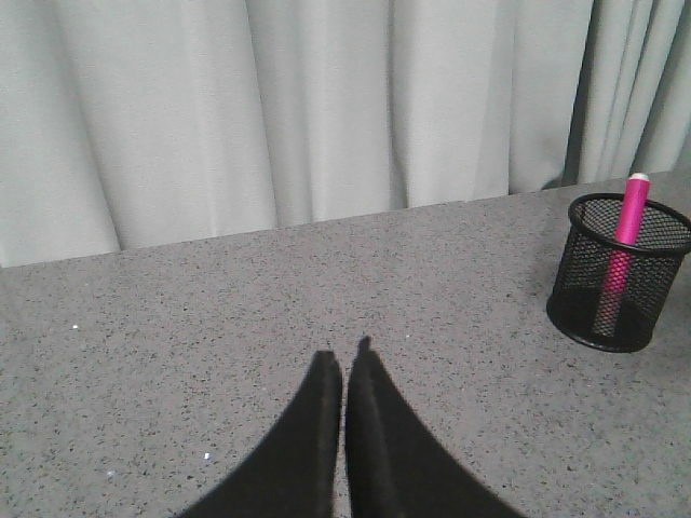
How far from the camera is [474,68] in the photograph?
53.9 cm

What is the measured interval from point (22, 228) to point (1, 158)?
7.0 centimetres

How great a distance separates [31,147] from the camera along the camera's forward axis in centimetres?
45.1

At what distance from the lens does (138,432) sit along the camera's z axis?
1.153ft

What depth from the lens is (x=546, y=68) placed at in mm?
603

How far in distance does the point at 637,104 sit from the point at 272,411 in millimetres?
585

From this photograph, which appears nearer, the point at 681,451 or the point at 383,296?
the point at 681,451

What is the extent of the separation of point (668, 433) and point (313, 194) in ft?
1.245

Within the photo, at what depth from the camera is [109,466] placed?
12.99 inches

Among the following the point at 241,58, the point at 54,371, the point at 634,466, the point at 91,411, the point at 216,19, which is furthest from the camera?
the point at 241,58

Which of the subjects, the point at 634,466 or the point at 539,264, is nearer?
the point at 634,466

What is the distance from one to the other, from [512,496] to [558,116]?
47.0cm

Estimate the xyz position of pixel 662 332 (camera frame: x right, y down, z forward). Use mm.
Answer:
(257, 78, 437)

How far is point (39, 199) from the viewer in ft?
1.566

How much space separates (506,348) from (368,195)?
0.244 metres

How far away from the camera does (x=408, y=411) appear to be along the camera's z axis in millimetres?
86

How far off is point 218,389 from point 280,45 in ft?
1.021

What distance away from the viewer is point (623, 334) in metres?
0.409

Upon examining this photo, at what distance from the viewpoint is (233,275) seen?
49.6 centimetres

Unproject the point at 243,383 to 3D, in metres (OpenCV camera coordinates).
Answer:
(-0.074, 0.106, 0.387)

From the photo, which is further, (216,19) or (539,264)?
(539,264)

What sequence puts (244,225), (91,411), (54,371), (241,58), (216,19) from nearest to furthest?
(91,411), (54,371), (216,19), (241,58), (244,225)

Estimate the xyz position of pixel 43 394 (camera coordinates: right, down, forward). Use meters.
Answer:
(-0.211, 0.110, 0.376)
